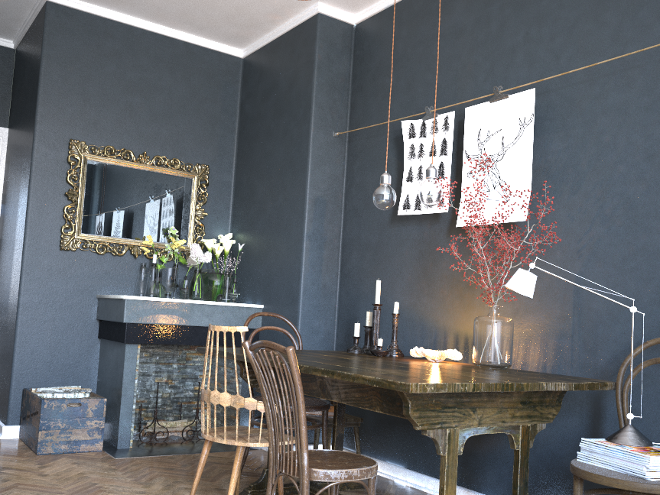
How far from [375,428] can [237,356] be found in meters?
1.44

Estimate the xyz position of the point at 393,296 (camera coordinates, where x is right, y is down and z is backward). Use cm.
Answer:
(38, 30, -410)

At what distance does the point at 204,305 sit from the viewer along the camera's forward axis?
4.55 m

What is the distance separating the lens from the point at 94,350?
4.71 m

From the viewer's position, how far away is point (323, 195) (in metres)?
4.55

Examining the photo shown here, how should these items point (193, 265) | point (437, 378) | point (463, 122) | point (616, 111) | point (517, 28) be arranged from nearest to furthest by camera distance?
1. point (437, 378)
2. point (616, 111)
3. point (517, 28)
4. point (463, 122)
5. point (193, 265)

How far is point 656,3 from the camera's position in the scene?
2.91 m

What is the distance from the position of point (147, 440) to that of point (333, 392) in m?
2.22

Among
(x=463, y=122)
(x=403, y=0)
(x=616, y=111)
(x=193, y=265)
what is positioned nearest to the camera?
(x=616, y=111)

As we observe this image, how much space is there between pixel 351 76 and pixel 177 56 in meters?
1.41

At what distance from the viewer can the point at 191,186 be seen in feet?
17.0

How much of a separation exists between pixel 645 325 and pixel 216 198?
342 cm

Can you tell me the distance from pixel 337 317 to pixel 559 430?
72.3 inches

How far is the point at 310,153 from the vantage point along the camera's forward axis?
4511 mm

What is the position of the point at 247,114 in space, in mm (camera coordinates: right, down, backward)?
(-646, -1042, -5334)

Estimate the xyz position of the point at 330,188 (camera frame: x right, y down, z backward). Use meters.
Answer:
(0.00, -0.40, -4.59)

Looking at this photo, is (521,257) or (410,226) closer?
(521,257)

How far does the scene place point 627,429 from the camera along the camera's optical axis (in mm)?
2419

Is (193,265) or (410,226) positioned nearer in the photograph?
(410,226)

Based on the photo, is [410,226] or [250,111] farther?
[250,111]

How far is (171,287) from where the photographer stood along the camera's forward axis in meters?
4.83

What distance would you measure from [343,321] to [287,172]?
3.61 feet

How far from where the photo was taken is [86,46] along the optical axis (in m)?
4.80
